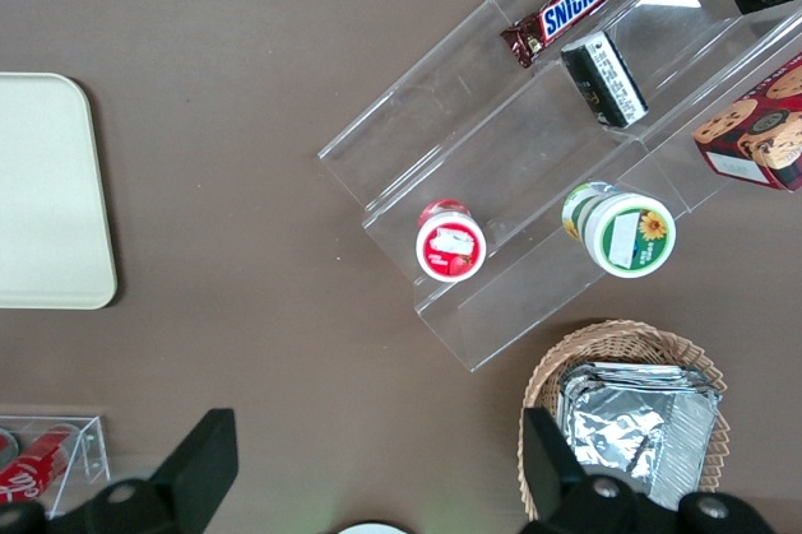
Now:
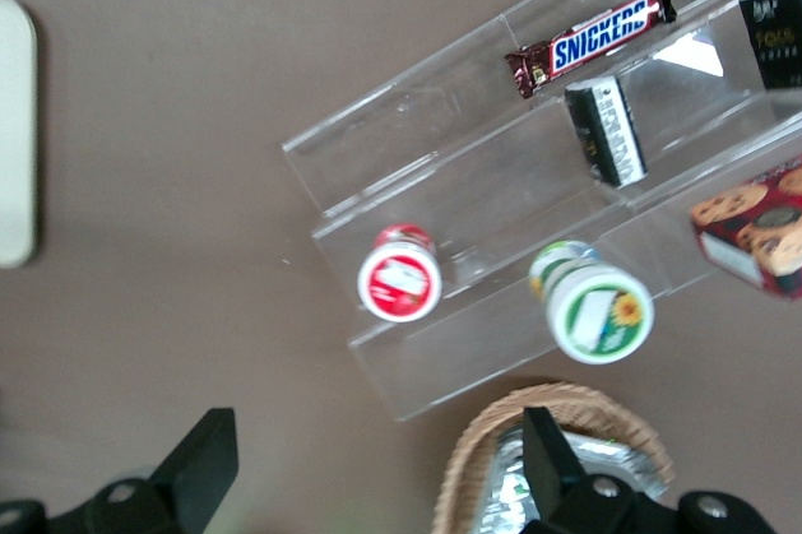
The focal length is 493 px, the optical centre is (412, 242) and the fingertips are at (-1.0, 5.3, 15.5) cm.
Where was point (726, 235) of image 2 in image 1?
[728, 147]
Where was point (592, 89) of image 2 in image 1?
[585, 46]
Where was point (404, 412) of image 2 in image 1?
[475, 363]
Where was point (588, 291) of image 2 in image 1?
[615, 216]
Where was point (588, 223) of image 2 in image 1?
[604, 164]
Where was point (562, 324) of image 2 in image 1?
[599, 250]
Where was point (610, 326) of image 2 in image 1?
[640, 243]
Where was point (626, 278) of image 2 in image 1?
[647, 200]
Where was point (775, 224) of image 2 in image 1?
[768, 127]
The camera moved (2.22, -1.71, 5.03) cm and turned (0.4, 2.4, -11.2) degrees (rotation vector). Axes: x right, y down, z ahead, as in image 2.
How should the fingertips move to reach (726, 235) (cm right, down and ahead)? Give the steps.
Same point in image 1: (728, 147)
Lens distortion: small
With the camera's turn undone = (728, 147) rotated by (-0.4, -2.4, 11.2) degrees = (711, 212)
Disparity in y = 212 - 235 = -23 px
Pixels from centre = 212 - 242 = -30 px
Depth = (focal length · move down - pixels from centre · move ahead) / disparity = (493 · (-1.71) - (-30) · 5.03) / (-23) = (-843.03 - (-150.9)) / (-23) = -692.13 / (-23) = 30.1 cm
Right of the camera ≈ 19.4 cm
Down from the camera ≈ -0.5 cm
Offset = (right, down, depth) - fingertips = (19.4, -0.5, 30.1) - (-1.0, 5.3, 15.5) = (20.4, -5.8, 14.6) cm
If I closed now, would that point be between the fingertips? no
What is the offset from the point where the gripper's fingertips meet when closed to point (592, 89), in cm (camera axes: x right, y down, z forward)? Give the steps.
Same point in image 1: (585, 46)
Lens distortion: small
With the camera's turn undone = (585, 46) rotated by (-0.4, -2.4, 11.2) degrees = (595, 88)
Disparity in x = 595 - 592 = 3 px, too small to triangulate
Estimated depth ≈ 32.8 cm
Right of the camera = (x - centre x) · depth / focal length = (592 - 412) · 32.8 / 493 = 12.0 cm
Down from the camera = (y - centre y) · depth / focal length = (89 - 242) · 32.8 / 493 = -10.2 cm
Offset = (right, down, depth) - fingertips = (12.0, -10.2, 32.8) - (-1.0, 5.3, 15.5) = (13.0, -15.5, 17.3) cm
If I closed now, would that point be between the fingertips? no
